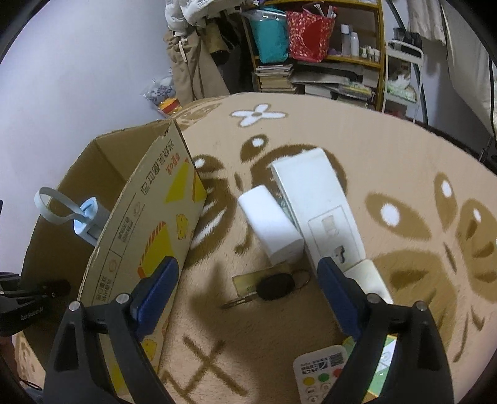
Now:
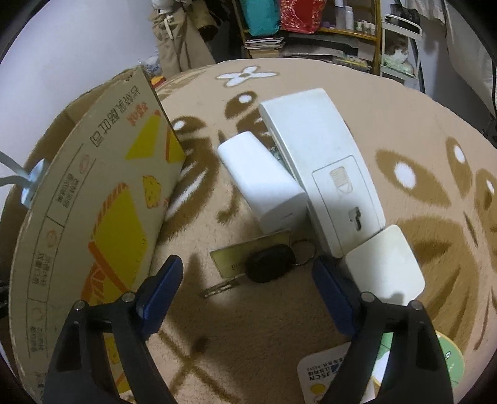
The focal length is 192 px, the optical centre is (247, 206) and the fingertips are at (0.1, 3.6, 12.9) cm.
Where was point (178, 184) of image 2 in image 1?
[201, 219]
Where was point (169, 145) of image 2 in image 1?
[195, 187]
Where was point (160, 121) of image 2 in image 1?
[189, 167]
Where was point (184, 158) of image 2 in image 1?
[205, 196]
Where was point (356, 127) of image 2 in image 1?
[352, 171]
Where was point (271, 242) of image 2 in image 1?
[276, 271]
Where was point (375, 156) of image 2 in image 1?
[365, 199]
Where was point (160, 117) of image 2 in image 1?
[189, 164]
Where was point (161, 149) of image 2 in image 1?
[189, 191]
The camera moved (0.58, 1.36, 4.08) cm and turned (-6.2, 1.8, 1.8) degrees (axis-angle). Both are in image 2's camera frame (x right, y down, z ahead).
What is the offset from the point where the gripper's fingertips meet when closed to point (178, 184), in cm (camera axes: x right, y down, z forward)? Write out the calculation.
Match in image 1: (201, 219)
Lens distortion: too large to triangulate
Estimated depth ≈ 17.1 cm
Right of the camera ≈ -6.4 cm
Down from the camera ≈ -2.0 cm
Offset = (right, down, depth) − fingertips = (-6.4, -2.0, 17.1) − (0.1, 3.6, 12.9) = (-6.5, -5.6, 4.2) cm
Is that point where the fingertips would close? no
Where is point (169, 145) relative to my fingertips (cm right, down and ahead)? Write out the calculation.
Match in image 1: (195, 187)
Lens distortion: too large to triangulate
Estimated depth ≈ 15.5 cm
Right of the camera ≈ -6.9 cm
Down from the camera ≈ -5.4 cm
Offset = (right, down, depth) − fingertips = (-6.9, -5.4, 15.5) − (0.1, 3.6, 12.9) = (-7.0, -9.0, 2.6) cm
Is that point where the fingertips would close? no
